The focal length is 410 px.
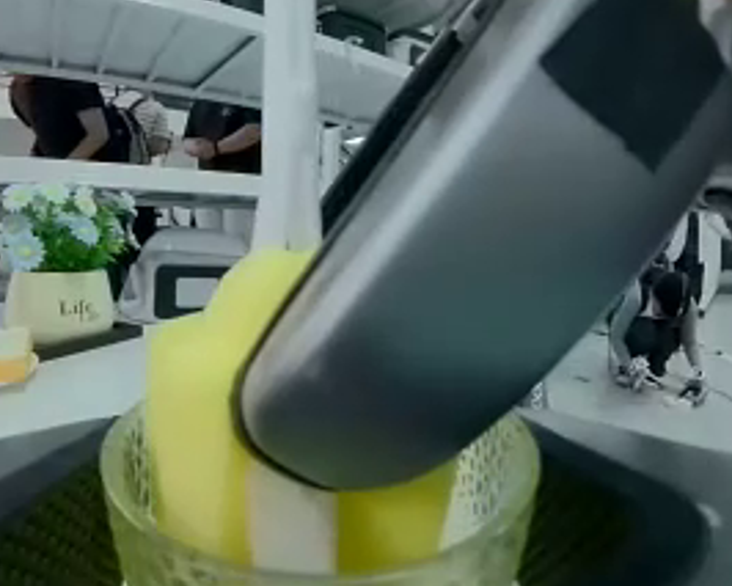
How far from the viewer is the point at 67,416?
0.255m

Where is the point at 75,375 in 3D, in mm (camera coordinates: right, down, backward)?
(-263, 85, -332)

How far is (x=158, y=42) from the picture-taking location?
0.936m

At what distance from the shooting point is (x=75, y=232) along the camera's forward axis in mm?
367

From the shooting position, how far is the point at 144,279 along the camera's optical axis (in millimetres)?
974

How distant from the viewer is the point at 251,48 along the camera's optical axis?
99.7cm

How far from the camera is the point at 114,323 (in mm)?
474

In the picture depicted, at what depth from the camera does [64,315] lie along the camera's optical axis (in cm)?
38.8

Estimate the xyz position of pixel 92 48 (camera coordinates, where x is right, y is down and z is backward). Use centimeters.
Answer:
(-79.6, -69.5, -91.7)

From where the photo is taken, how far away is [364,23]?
120.7 centimetres

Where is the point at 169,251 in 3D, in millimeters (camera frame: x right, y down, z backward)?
(-510, -97, -1001)

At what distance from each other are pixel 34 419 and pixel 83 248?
0.221 meters

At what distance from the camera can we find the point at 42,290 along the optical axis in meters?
0.368

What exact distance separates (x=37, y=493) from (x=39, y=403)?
0.282m
